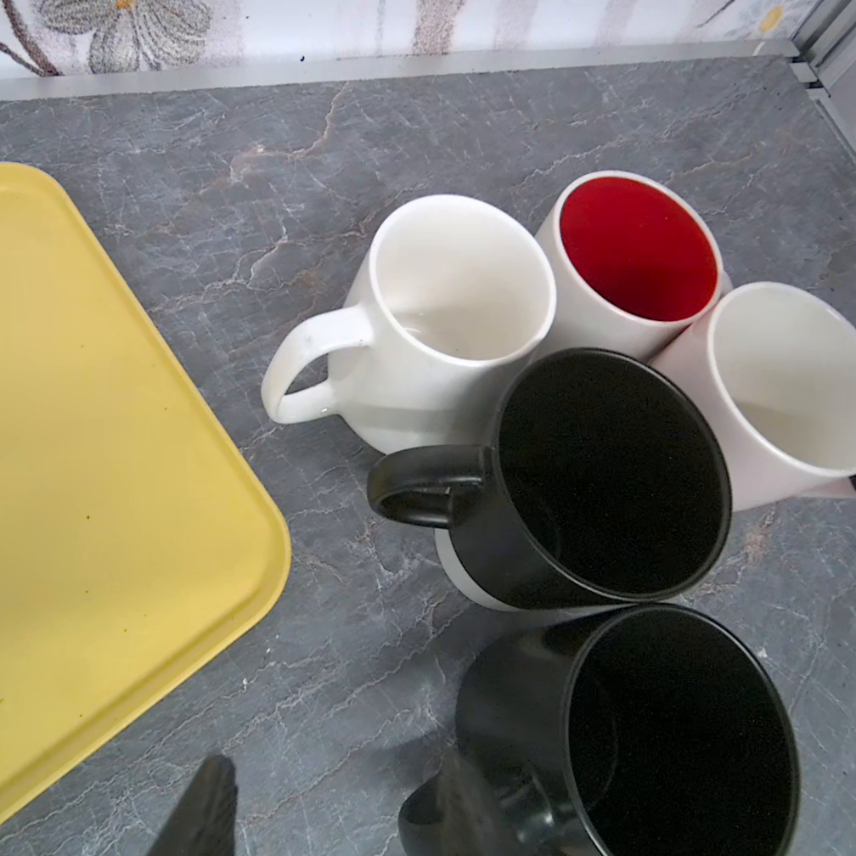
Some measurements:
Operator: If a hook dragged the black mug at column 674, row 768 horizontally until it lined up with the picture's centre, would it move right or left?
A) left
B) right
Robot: A)
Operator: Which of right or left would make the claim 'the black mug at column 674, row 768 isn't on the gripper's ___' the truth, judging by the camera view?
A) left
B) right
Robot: A)
